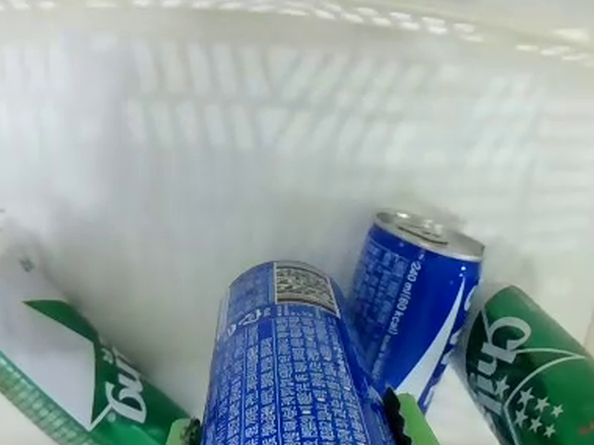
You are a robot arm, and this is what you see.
Which one is more distant from the lens: the dark green can at <558, 391> or the basket floor at <207, 211>? Reply in plain English.
The more distant is the basket floor.
From where this photo was taken, how far away is point <269, 127>? No need to be exact. Reply in plain English.
241 millimetres.
Determine whether point <91, 24> is positioned at a distance of less than 94 millimetres from the camera. True or false?
False
How far is point <91, 24> from the dark green can at <558, 391>? No need to be exact. Reply in plain English.
Roughly 238 millimetres.
